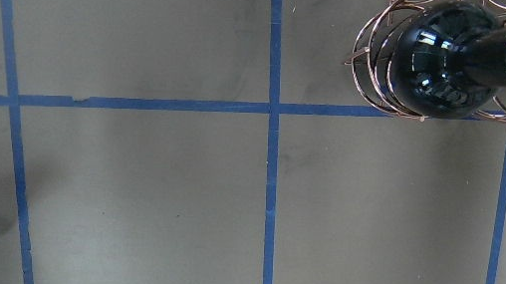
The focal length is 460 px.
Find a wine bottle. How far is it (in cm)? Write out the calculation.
Position in the image: (454, 55)
Edges: (468, 114), (492, 15)
Size in the image = √((492 − 468)² + (114 − 15)²) = 102 px
Actual size ≈ 5.8 cm
Depth = focal length × actual size ÷ size in the image = 460 × 5.8 ÷ 102 = 26.2 cm
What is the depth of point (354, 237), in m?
0.473
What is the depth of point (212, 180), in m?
0.454
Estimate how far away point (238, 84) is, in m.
0.434
